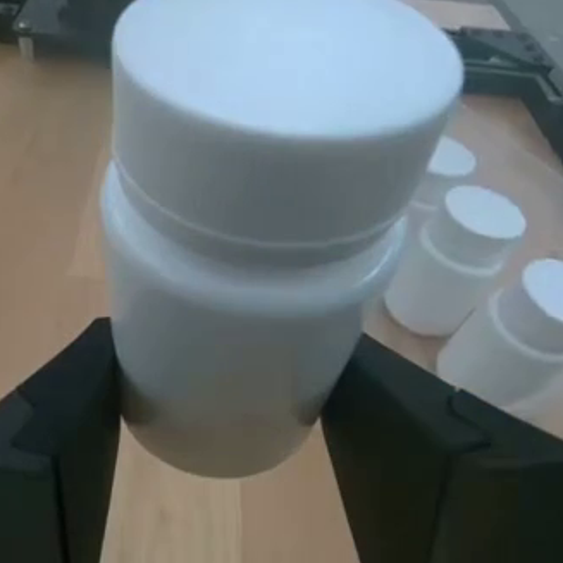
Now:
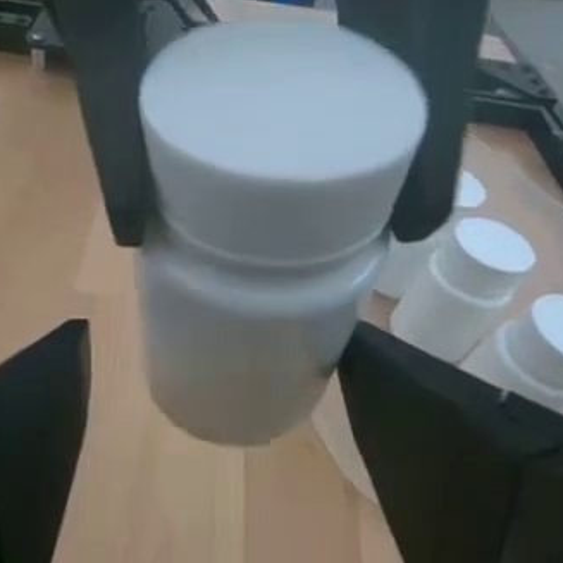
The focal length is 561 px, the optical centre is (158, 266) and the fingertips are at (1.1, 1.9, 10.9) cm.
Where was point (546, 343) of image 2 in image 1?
[538, 309]
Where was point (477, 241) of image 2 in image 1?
[468, 210]
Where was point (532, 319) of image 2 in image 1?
[524, 285]
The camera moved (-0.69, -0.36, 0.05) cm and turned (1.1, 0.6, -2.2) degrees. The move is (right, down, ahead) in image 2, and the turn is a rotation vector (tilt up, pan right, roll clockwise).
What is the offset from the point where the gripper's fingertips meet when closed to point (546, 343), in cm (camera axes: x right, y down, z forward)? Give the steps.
Match in image 1: (538, 309)
Lens distortion: small
With the camera's turn undone = (538, 309) rotated by (-1.1, -0.6, 2.2) degrees = (528, 334)
Shift in x = 528 - 546 = -18 px
Pixels from centre = 528 - 158 = 370 px
Depth = (focal length * move right - pixels from centre * move ahead) / shift = (561 * (-0.69) - 370 * 0.05) / (-18) = (-387.09 - 18.5) / (-18) = -405.59 / (-18) = 22.5 cm
Right of the camera ≈ 15.7 cm
Down from the camera ≈ 3.1 cm
From the fingertips = (right, down, depth) - fingertips = (15.7, 3.1, 22.5) - (1.1, 1.9, 10.9) = (14.6, 1.2, 11.6) cm
Would the fingertips close on that exact spot? no
